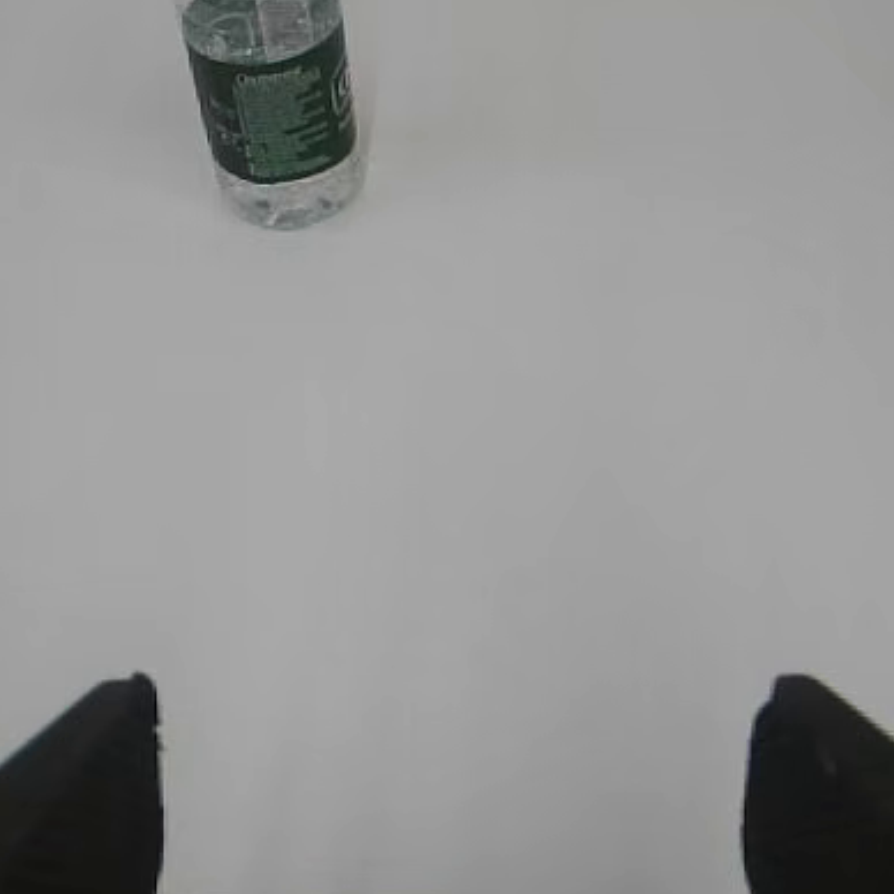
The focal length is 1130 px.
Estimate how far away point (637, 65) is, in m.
0.524
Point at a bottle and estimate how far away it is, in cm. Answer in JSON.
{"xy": [268, 107], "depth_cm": 41.4}
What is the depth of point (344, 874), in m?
0.319
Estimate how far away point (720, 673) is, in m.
0.353
